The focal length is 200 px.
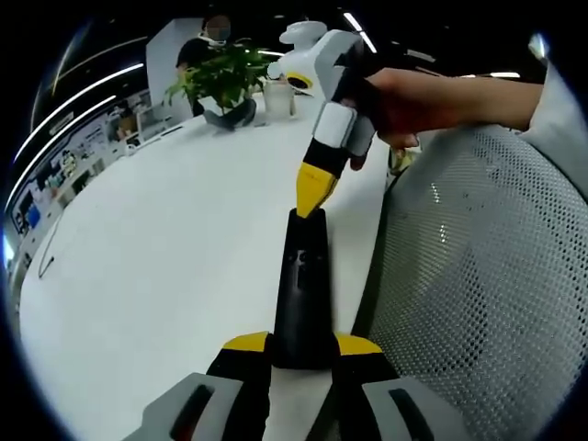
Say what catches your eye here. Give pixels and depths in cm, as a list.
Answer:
- white table (165,266): 16.7 cm
- black remote (303,285): 13.5 cm
- potted plant (223,81): 43.0 cm

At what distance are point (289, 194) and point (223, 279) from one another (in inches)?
5.44

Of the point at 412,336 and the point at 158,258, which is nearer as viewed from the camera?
the point at 412,336

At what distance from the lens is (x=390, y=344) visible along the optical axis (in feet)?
0.40

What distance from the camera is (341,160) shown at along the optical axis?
0.13 meters

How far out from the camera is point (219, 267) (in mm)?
169

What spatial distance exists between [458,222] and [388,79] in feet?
0.42

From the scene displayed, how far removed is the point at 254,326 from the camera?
0.13 metres

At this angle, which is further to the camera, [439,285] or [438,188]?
[438,188]

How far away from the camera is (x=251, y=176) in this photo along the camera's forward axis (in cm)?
28.4

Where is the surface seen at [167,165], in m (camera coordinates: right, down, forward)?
(-0.330, -0.170, 0.363)

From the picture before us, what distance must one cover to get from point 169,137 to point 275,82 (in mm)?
519

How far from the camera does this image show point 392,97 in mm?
115

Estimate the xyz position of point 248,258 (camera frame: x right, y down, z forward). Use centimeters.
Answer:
(-5.2, 2.1, 17.7)

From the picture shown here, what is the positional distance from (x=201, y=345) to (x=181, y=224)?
15.8cm

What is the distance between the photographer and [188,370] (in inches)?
3.97

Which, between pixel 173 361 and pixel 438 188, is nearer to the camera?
pixel 173 361

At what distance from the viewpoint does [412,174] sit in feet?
0.67
